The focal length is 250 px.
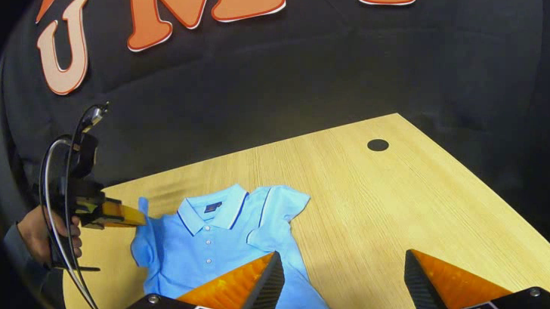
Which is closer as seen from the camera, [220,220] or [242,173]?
[220,220]

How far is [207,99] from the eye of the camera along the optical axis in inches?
21.22

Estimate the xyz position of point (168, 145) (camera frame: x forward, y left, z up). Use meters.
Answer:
(0.616, 0.292, 0.027)

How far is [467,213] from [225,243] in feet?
1.38

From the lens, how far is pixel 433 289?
78 millimetres

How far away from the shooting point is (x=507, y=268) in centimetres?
18.8

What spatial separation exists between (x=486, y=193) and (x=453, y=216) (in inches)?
3.85

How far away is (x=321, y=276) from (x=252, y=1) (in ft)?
1.81

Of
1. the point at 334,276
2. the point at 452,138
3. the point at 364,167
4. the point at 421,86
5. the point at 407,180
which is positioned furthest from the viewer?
the point at 452,138

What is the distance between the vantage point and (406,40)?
0.45m

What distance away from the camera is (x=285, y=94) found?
0.55 m

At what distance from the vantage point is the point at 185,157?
65.1 cm

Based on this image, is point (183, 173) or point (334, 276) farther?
point (183, 173)

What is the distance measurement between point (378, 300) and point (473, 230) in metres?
0.20

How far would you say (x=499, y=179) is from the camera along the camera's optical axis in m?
0.52

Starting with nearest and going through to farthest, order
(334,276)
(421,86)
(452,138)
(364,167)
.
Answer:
1. (334,276)
2. (364,167)
3. (421,86)
4. (452,138)

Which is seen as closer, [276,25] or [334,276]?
[334,276]

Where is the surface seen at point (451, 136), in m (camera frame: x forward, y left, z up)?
(0.602, -0.538, 0.066)

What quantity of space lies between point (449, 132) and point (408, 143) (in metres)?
0.24

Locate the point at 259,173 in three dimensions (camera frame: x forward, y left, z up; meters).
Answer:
(0.553, 0.036, -0.048)

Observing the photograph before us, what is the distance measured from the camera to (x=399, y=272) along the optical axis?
0.880ft

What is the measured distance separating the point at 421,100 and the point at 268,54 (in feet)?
1.49

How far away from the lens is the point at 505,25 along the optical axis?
1.022 ft
